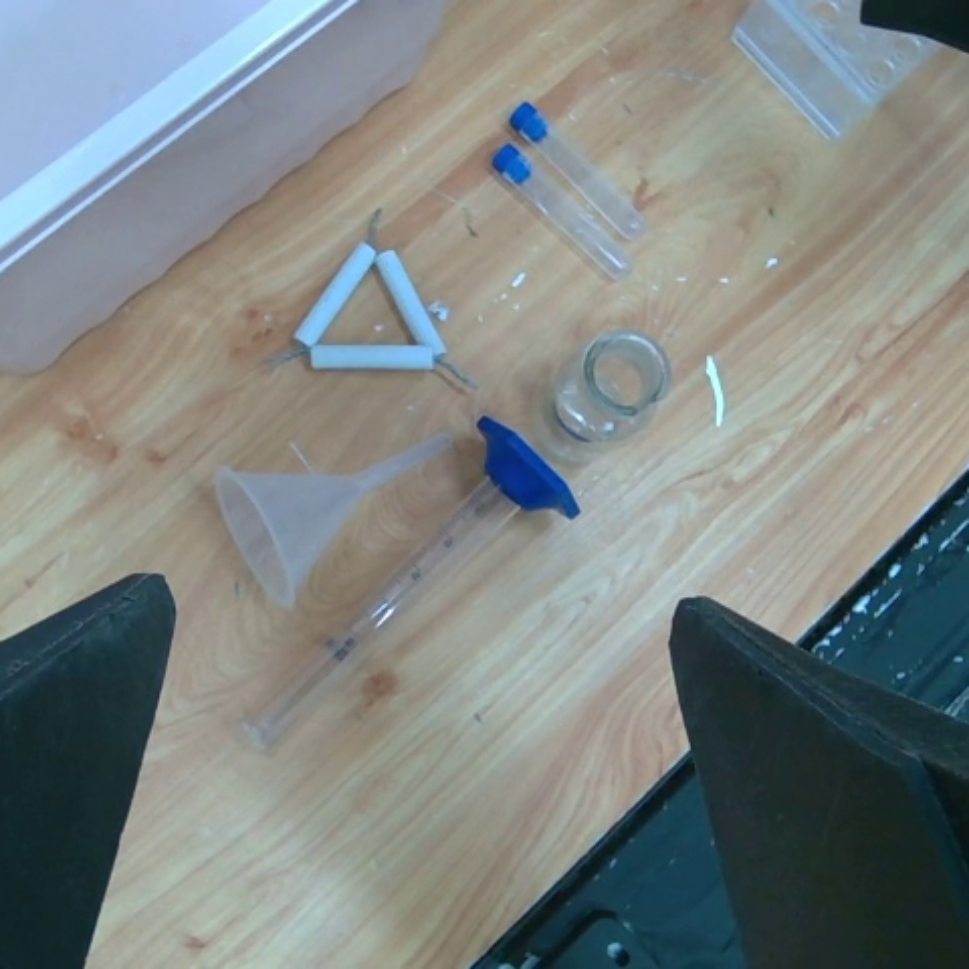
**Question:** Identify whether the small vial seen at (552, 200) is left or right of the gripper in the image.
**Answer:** right

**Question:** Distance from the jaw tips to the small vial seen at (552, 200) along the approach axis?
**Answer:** ~29.4 centimetres

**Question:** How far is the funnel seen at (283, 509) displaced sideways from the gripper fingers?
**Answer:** left by 5.9 centimetres

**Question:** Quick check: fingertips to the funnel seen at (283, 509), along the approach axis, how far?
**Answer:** ~14.6 centimetres

